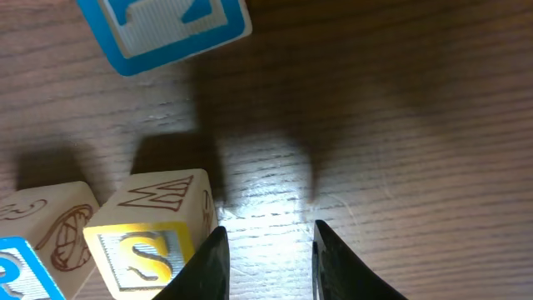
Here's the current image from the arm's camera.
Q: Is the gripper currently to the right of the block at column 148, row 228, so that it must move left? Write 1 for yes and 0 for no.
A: 1
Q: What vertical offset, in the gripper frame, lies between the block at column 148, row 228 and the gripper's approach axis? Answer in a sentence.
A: The vertical component of the block at column 148, row 228's offset from the gripper axis, in the wrist image, is 19 mm up.
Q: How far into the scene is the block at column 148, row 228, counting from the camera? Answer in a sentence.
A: The range from the camera to the block at column 148, row 228 is 76 mm.
